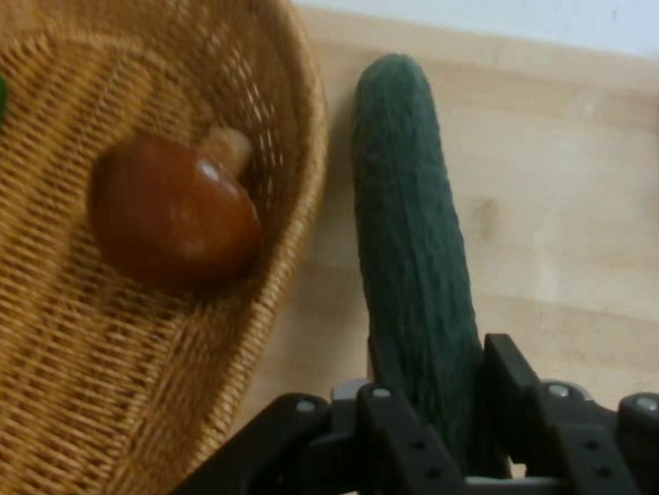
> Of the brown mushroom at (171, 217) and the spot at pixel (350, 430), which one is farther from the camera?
the brown mushroom at (171, 217)
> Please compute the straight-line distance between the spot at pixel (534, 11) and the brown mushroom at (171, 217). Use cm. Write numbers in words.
twenty-two centimetres
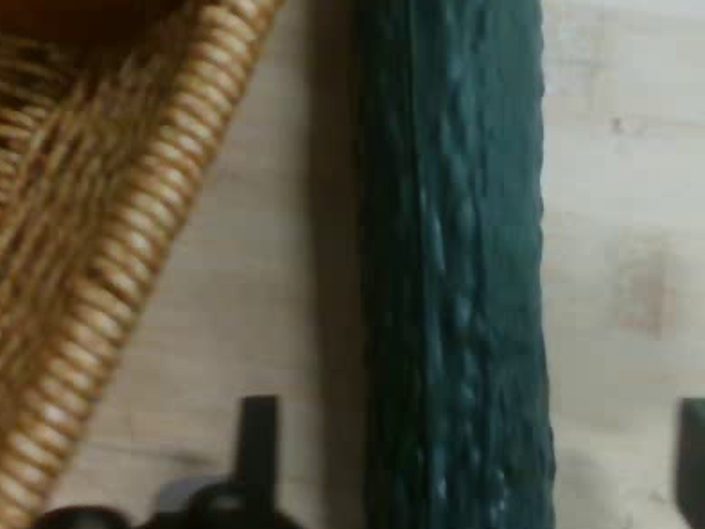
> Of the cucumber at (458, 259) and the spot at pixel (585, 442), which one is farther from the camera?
the spot at pixel (585, 442)
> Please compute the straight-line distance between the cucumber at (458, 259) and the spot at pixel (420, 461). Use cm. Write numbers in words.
four centimetres
